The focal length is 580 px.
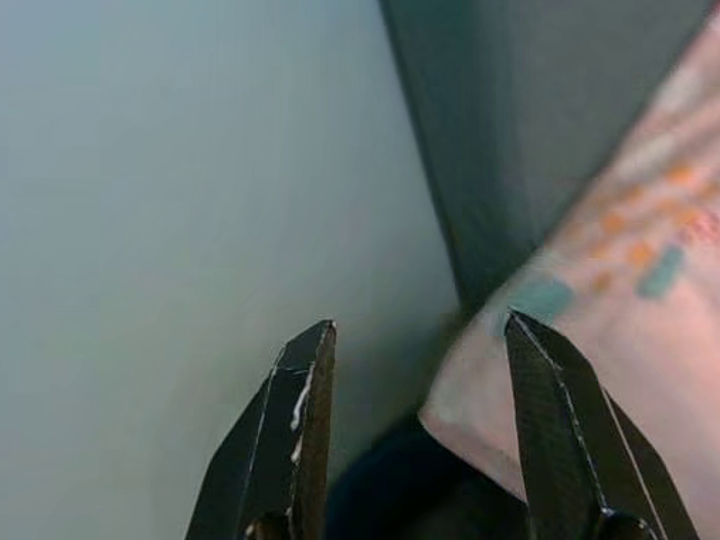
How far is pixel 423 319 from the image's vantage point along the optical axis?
1.684 feet

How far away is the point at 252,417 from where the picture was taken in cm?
8.4

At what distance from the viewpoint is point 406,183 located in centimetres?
41.1

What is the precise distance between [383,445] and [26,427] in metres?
0.336

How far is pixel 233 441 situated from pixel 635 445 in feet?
0.178

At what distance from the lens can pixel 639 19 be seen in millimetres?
332

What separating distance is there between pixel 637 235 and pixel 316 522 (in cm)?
27.3

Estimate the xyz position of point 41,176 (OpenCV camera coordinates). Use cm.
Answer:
(-13.8, -4.1, 25.3)

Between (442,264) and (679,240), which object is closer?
(679,240)

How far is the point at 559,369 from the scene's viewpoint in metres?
0.090

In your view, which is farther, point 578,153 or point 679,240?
point 578,153

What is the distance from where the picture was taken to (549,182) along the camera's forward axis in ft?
1.163

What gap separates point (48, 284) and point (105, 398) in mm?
88

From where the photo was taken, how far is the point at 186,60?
26.6cm

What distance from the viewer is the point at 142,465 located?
38.6cm

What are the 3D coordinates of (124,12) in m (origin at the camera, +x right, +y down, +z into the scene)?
(-0.098, -0.107, 0.238)

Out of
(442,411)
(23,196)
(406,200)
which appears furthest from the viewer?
(406,200)

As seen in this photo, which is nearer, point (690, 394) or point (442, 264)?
point (690, 394)

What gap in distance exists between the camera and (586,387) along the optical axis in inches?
3.39

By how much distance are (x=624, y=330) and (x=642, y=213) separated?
0.263 ft

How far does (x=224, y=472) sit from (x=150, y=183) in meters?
0.239

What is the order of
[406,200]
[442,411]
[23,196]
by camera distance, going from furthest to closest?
[406,200] → [442,411] → [23,196]

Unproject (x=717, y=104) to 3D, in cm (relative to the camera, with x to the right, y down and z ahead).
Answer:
(21.8, -10.1, 34.1)
